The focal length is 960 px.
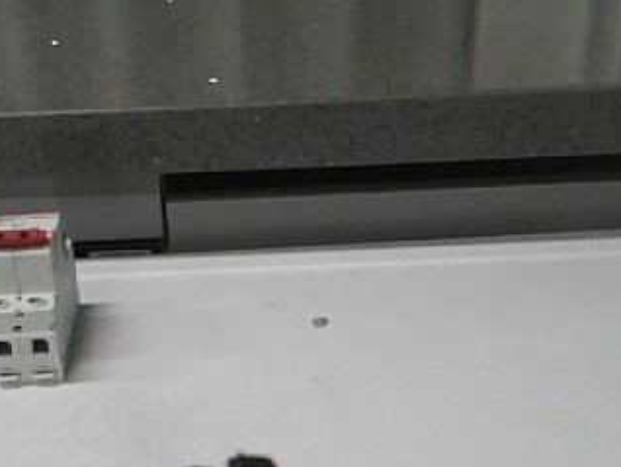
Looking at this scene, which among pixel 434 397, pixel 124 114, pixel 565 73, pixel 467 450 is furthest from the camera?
pixel 565 73

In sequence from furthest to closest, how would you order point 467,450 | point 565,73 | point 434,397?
point 565,73
point 434,397
point 467,450

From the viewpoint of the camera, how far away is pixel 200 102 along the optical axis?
1.775 ft

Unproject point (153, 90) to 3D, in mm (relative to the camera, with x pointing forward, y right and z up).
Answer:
(561, -92, 84)

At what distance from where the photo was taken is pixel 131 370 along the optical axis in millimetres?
467

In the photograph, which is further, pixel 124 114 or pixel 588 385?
pixel 124 114

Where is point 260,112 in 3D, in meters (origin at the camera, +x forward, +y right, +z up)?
(0.536, -0.028, 0.067)

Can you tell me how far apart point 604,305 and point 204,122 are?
23.6cm

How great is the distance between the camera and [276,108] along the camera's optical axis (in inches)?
21.08

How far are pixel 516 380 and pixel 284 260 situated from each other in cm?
16.8

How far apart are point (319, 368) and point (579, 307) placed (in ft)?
0.49

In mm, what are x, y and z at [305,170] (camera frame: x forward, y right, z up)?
(602, -3, 39)

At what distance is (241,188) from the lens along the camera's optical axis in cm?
59.2

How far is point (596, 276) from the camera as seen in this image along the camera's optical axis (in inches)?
21.86

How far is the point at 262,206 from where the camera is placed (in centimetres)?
58.6

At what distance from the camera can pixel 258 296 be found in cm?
53.5

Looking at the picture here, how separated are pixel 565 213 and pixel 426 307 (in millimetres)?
135

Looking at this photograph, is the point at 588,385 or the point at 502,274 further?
the point at 502,274

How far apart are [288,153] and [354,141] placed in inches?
1.48

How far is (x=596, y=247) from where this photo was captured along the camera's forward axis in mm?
588

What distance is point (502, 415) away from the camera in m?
0.43

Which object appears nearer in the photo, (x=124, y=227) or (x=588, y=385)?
(x=588, y=385)

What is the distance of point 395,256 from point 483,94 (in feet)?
0.34
